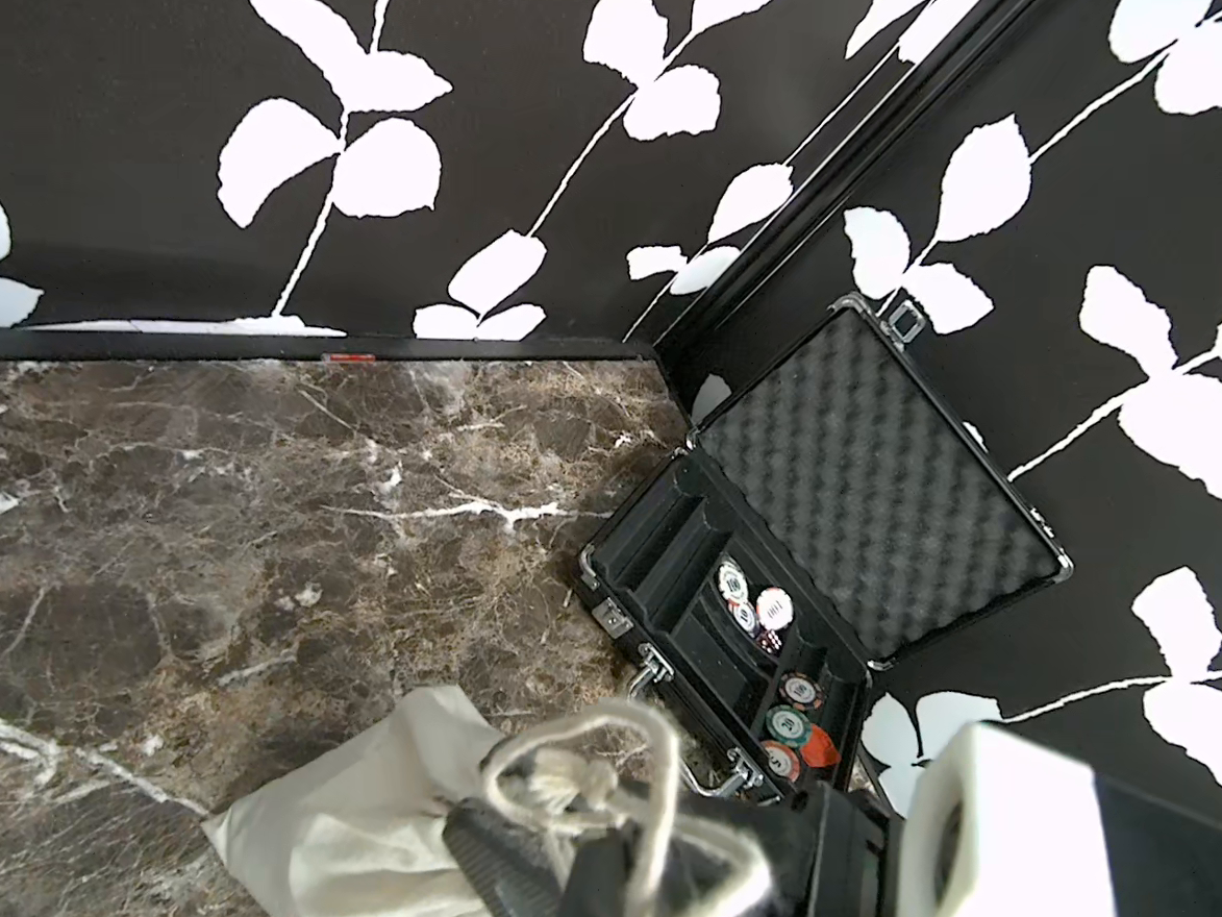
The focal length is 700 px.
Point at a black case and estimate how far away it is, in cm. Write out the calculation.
Position in the image: (831, 481)
Opposite edges: (704, 419), (917, 646)
Span in pixels = sqrt((917 - 704)**2 + (646 - 419)**2) = 311 px
Real span ~ 30.3 cm
Distance = focal length * real span / span in pixels = 700 * 30.3 / 311 = 68.2 cm
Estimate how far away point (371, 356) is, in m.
0.586
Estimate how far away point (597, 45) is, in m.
0.463
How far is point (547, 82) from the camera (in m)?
0.471
